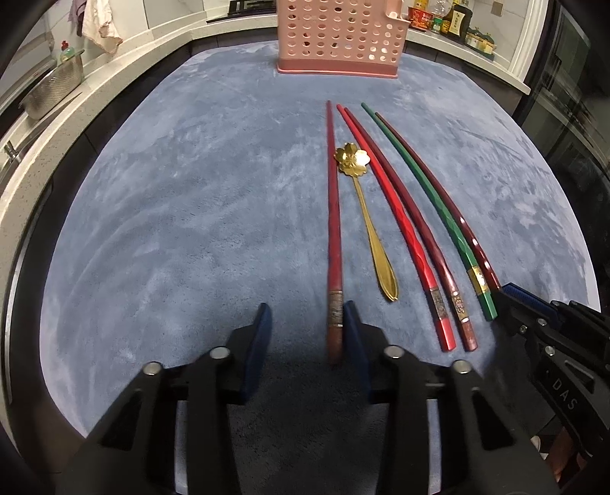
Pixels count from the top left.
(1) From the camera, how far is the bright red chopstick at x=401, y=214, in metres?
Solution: 0.148m
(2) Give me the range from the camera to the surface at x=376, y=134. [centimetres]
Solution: 19.4cm
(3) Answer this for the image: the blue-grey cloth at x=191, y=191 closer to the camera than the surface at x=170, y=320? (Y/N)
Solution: N
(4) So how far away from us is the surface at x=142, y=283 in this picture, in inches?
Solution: 4.9in
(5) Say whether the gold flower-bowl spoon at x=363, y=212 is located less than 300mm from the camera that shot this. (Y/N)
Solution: Y
